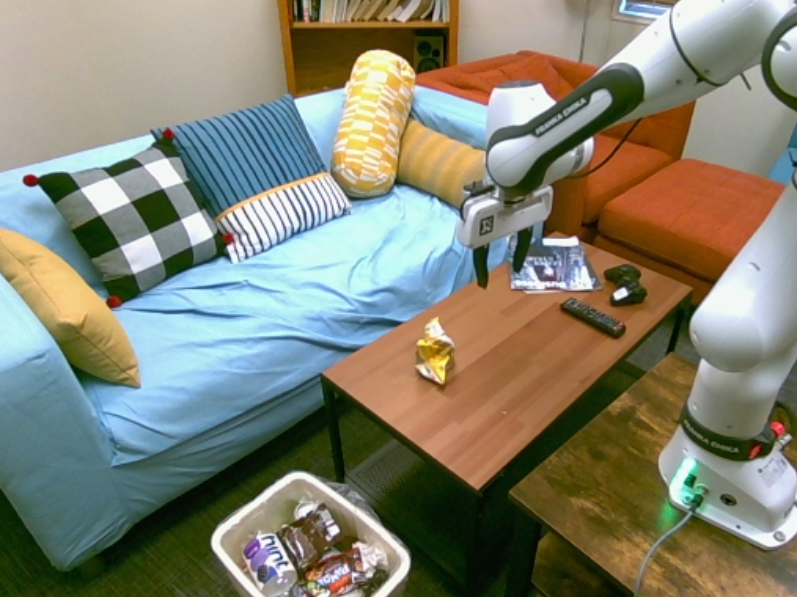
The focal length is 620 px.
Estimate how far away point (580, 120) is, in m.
0.781
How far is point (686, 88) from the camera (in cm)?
73.3
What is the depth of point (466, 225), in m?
1.013
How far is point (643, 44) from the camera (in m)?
0.733
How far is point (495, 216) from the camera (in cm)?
104.0
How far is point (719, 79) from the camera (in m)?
0.725
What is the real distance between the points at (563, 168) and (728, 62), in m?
0.264
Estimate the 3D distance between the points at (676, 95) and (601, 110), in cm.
8.8
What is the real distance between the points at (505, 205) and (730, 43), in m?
0.433
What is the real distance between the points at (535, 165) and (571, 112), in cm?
8.8
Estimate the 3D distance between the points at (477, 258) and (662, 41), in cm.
47.5
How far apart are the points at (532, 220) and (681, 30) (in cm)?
45.4
